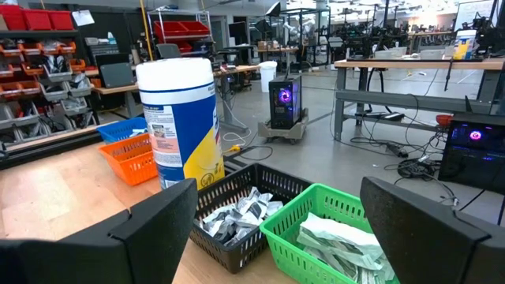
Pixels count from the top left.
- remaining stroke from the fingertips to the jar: 24 cm
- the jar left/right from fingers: left 11 cm
